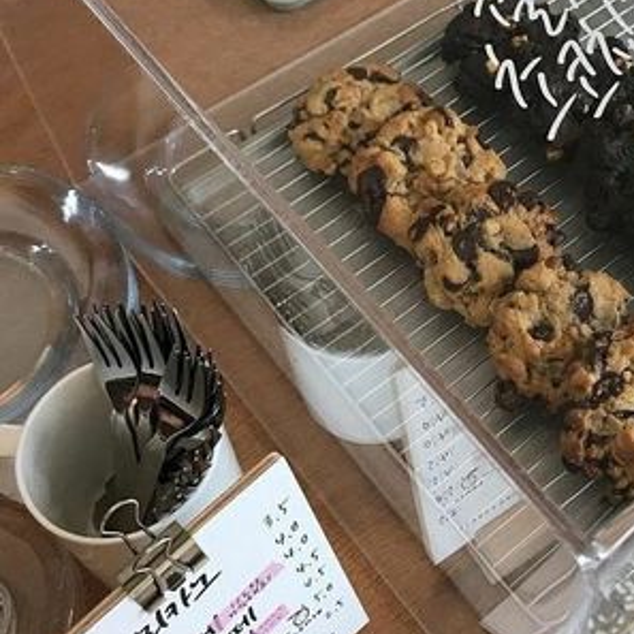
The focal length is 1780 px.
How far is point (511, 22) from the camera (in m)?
1.073
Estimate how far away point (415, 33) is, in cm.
113.3
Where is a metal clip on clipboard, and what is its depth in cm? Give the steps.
Pixel: (152, 558)
Endpoints: (120, 502), (173, 590)
Apparent size = √((173 - 120)² + (590 - 502)²) = 103 px
Physical size ≈ 4.4 cm
Distance = focal length · physical size / apparent size = 1780 · 4.4 / 103 = 76.0 cm
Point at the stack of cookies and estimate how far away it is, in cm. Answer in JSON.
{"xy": [515, 278], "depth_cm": 98.1}
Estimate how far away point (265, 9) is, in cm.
122.2
